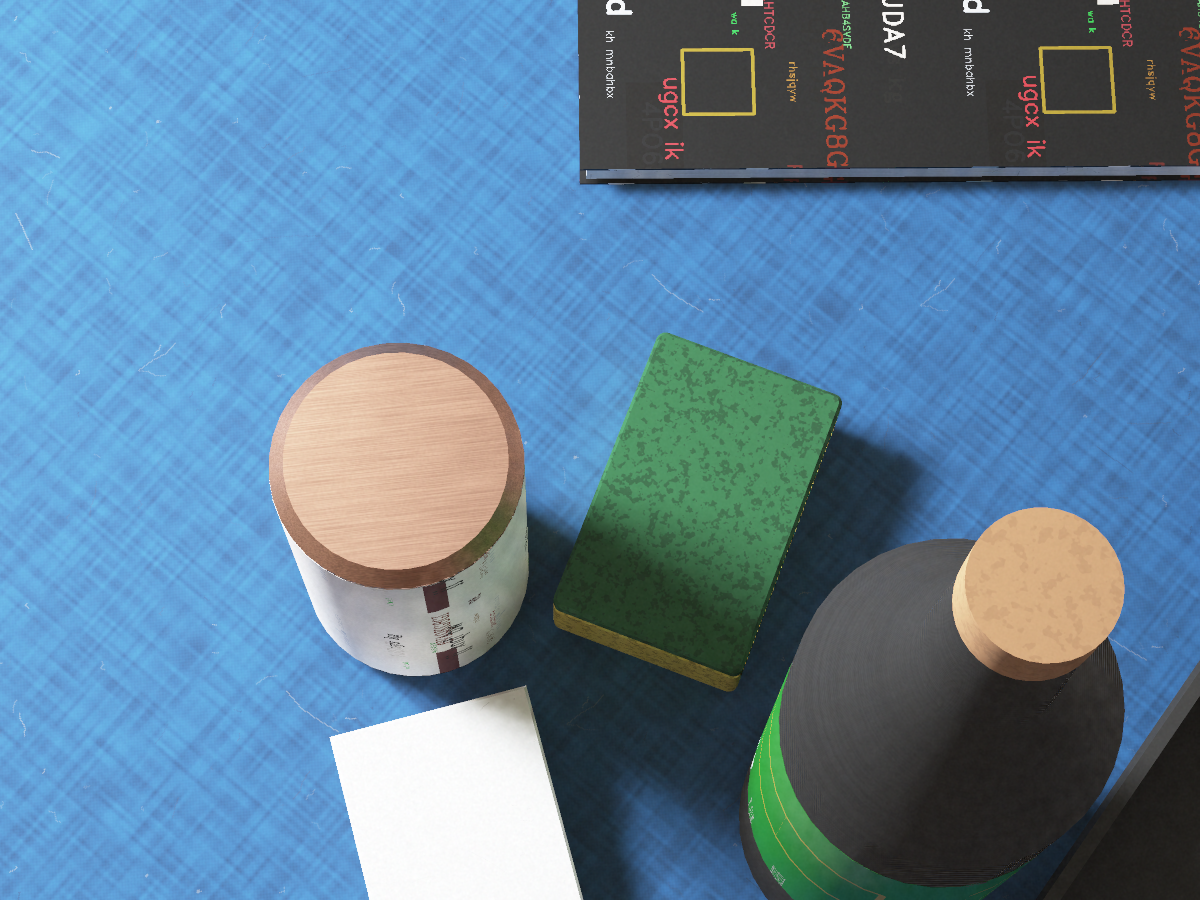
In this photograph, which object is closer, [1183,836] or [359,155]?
[1183,836]

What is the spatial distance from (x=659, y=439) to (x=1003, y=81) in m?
0.164

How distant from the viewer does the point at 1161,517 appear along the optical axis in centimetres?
83.0

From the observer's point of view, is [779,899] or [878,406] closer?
[779,899]

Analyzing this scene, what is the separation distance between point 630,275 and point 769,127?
0.063m

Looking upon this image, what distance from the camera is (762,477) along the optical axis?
0.800 metres

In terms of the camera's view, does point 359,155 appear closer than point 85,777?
No

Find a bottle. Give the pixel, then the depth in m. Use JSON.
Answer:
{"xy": [941, 717], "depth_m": 0.574}

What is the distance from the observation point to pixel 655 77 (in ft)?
2.800

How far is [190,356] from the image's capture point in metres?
0.839

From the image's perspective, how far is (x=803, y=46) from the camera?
857 mm

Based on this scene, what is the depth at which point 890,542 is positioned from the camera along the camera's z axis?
32.54 inches

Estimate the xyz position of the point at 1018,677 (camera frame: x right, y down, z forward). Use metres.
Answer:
(0.080, 0.043, 0.524)

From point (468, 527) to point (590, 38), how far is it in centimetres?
21.8

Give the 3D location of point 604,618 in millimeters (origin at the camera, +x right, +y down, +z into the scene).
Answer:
(1, 48, 788)

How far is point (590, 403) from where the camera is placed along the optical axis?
2.747 ft

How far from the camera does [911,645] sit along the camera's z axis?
0.578 m

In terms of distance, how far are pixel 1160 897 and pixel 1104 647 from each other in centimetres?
20.3
